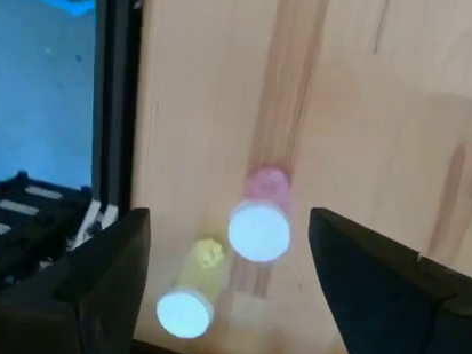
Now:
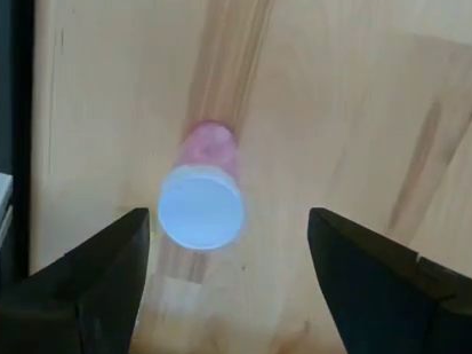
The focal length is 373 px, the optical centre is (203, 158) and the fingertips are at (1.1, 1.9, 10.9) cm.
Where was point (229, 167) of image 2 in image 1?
[283, 201]
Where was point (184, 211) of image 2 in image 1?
[247, 235]
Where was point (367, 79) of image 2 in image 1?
[395, 130]
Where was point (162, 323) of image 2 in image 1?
[232, 335]
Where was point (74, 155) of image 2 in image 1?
[164, 192]
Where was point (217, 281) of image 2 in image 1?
[278, 298]
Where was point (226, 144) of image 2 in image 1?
[281, 183]
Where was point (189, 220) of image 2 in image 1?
[251, 239]
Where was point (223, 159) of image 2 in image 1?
[278, 195]
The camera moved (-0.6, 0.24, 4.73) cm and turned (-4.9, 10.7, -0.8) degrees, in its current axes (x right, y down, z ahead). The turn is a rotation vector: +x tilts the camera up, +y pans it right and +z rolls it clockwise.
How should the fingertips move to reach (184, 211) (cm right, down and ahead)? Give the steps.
Same point in image 1: (247, 235)
Lens distortion: small
Without the rotation = (247, 235) rotated by (4.9, -10.7, 0.8) degrees = (176, 202)
Shift in y = 202 - 211 = -9 px, too small to triangulate
Depth by eye ~ 10.6 cm
Right of the camera = (x - centre x) * depth / focal length = (184 - 203) * 10.6 / 373 = -0.5 cm
Down from the camera = (y - centre y) * depth / focal length = (211 - 158) * 10.6 / 373 = 1.5 cm
Offset = (right, down, depth) - fingertips = (-0.5, 1.5, 10.6) - (1.1, 1.9, 10.9) = (-1.6, -0.4, -0.3) cm
Between the fingers? yes
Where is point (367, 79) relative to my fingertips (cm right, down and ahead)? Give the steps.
Same point in image 1: (395, 130)
Lens distortion: small
Without the rotation = (395, 130) rotated by (4.9, -10.7, 0.8) degrees = (316, 103)
Shift in x = 316 - 367 = -51 px
Pixels from centre = 316 - 203 = 113 px
Depth = (focal length * move right - pixels from centre * move ahead) / shift = (373 * (-0.6) - 113 * 4.73) / (-51) = (-223.8 - 534.49) / (-51) = -758.29 / (-51) = 14.9 cm
Right of the camera = (x - centre x) * depth / focal length = (367 - 203) * 14.9 / 373 = 6.6 cm
Down from the camera = (y - centre y) * depth / focal length = (79 - 158) * 14.9 / 373 = -3.2 cm
Offset = (right, down, depth) - fingertips = (6.6, -3.2, 14.9) - (1.1, 1.9, 10.9) = (5.5, -5.1, 4.0) cm
Between the fingers? no
